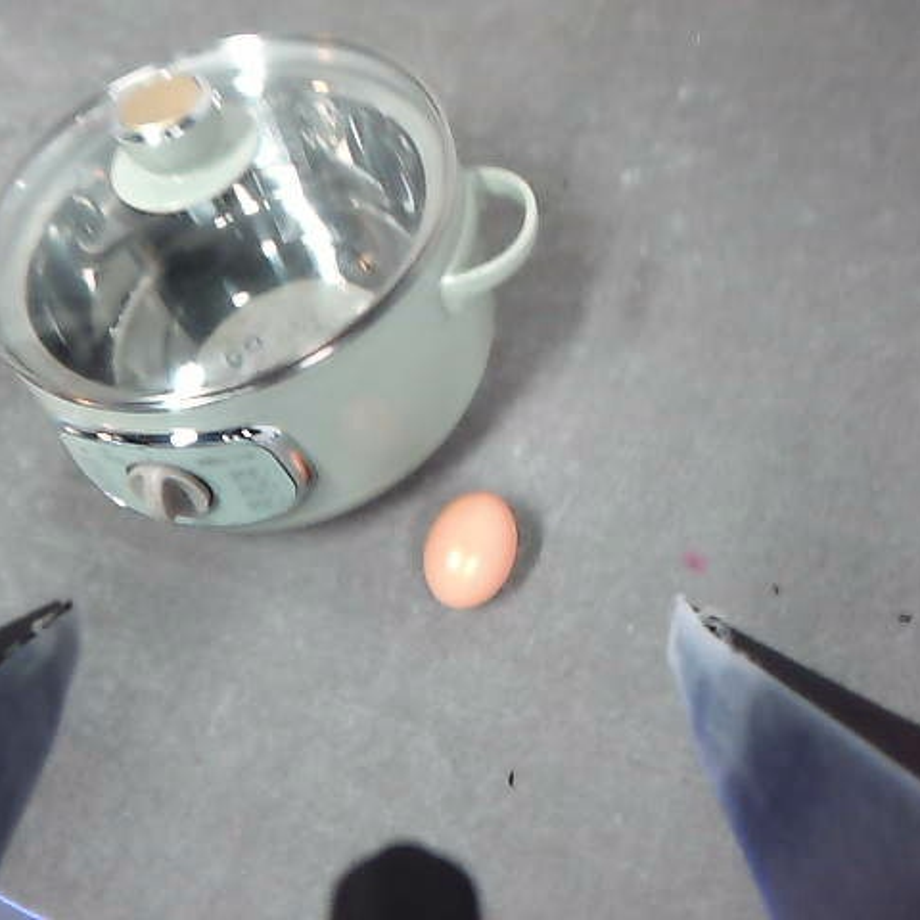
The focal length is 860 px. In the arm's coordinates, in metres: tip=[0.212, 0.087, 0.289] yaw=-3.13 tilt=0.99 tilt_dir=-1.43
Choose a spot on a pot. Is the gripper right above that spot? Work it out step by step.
Pot: at (269, 326)
Spot straight below the gripper: (517, 895)
Error right in the image ≈ -0.122 m
Error up in the image ≈ 0.299 m
Image right, in the arm's axes = (cos(yaw), sin(yaw)) = (cos(-3.13), sin(-3.13)) = (-1.000, -0.012)
Image up, in the arm's axes = (-sin(yaw), cos(yaw)) = (0.012, -1.000)
Move = error right · image right + error up · image up = -0.122 · (-1.000, -0.012) + 0.299 · (0.012, -1.000) = (0.126, -0.298) m
New position = tip + move = (0.212, 0.087) + (0.126, -0.298) = (0.338, -0.211) m
Distance to move = √(0.126² + (-0.298)²) = 0.324 m
Lined up (within 0.02 m)? 0.324 ≥ 0.02, so no
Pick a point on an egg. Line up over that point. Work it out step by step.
Egg: at (470, 552)
Spot straight below the gripper: (517, 895)
Error right in the image ≈ -0.008 m
Error up in the image ≈ 0.136 m
Image right, in the arm's axes = (cos(yaw), sin(yaw)) = (cos(-3.13), sin(-3.13)) = (-1.000, -0.012)
Image up, in the arm's axes = (-sin(yaw), cos(yaw)) = (0.012, -1.000)
Move = error right · image right + error up · image up = -0.008 · (-1.000, -0.012) + 0.136 · (0.012, -1.000) = (0.010, -0.136) m
New position = tip + move = (0.212, 0.087) + (0.010, -0.136) = (0.222, -0.049) m
Distance to move = √(0.010² + (-0.136)²) = 0.136 m
Lined up to begin with (within 0.02 m)? 0.136 ≥ 0.02, so no
